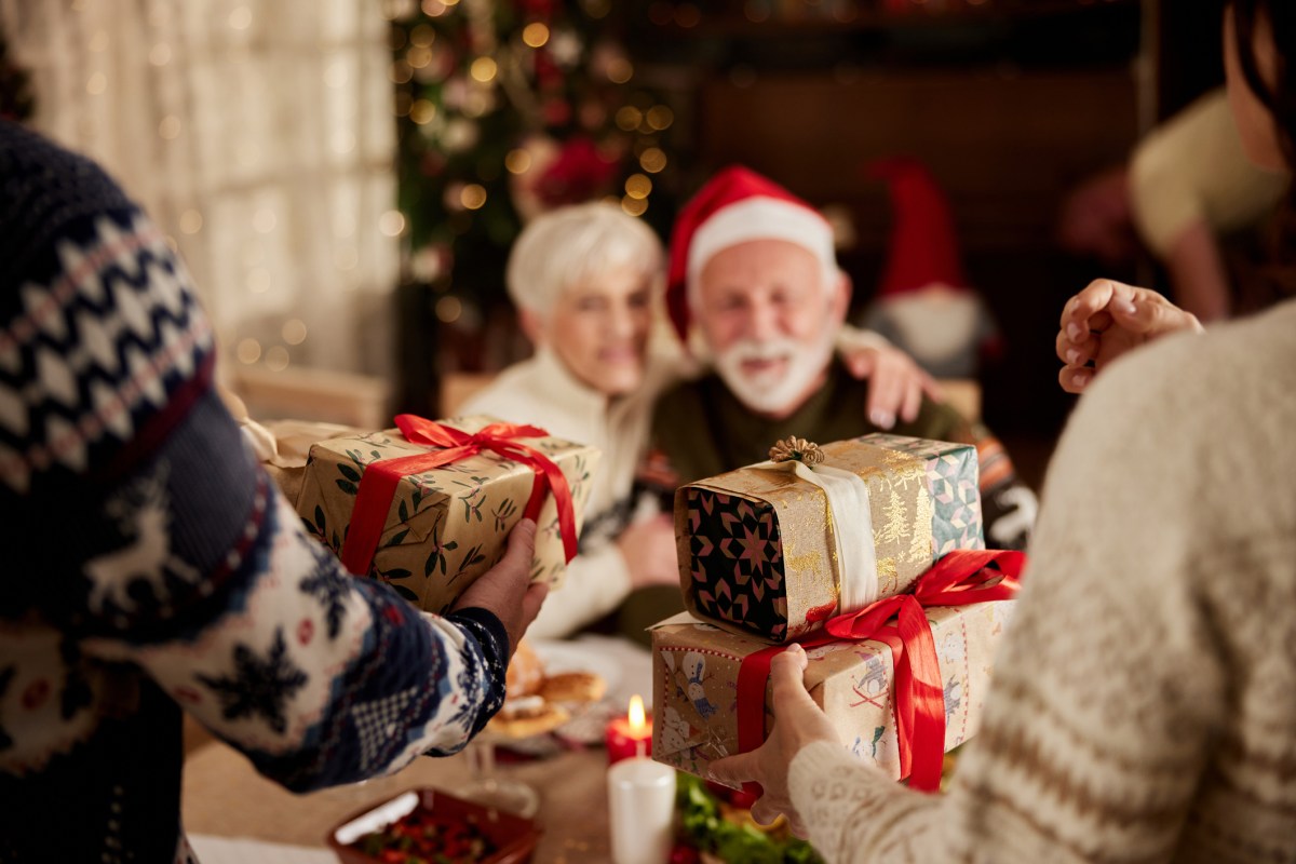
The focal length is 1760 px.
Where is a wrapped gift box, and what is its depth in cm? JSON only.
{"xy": [828, 683], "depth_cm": 118.4}
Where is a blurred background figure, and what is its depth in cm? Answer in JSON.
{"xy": [591, 390], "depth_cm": 221.0}
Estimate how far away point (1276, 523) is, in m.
0.918
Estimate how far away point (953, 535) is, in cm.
130.9
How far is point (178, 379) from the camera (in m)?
0.949
